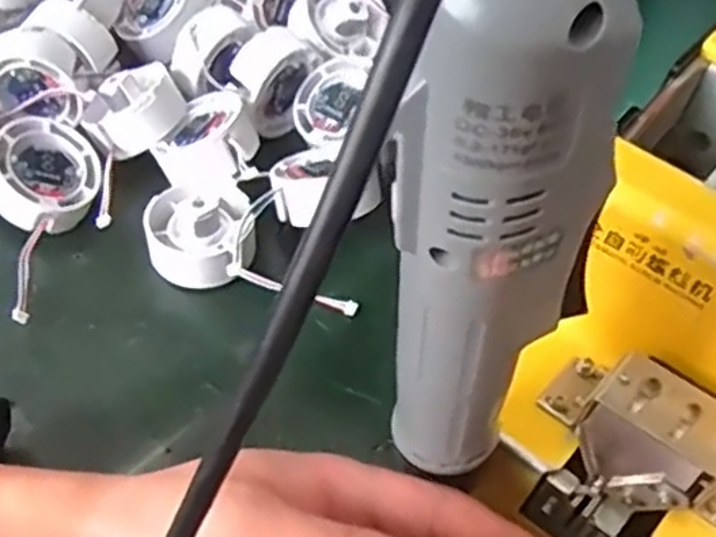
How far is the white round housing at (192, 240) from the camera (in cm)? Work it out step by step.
Opposite edges: (145, 240), (255, 240)
Real size ~ 5.5 cm
Apparent size = 255 - 145 = 110 px
Focal length ~ 810 px
Distance = focal length * real size / apparent size = 810 * 5.5 / 110 = 40.5 cm
